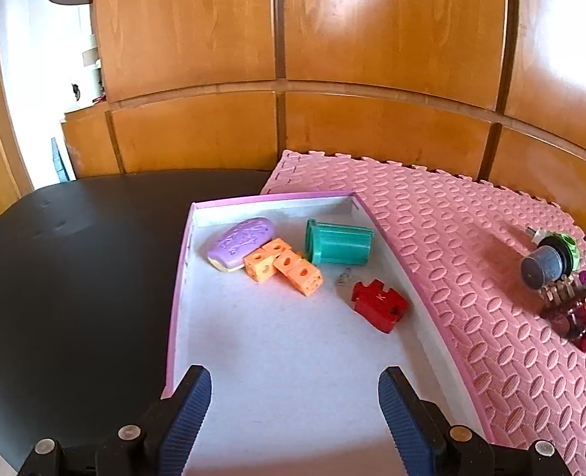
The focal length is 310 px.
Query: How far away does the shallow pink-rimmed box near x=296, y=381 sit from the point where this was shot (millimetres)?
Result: ~192 millimetres.
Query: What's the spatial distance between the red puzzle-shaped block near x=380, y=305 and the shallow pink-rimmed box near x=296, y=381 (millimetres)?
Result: ~88 millimetres.
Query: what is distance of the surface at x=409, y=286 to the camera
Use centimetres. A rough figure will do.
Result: ~24 centimetres.
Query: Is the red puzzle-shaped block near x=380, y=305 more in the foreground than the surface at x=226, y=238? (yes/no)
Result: Yes.
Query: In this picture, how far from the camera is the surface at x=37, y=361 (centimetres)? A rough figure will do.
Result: ~22 centimetres.
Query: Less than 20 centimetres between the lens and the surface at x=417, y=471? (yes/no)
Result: Yes.
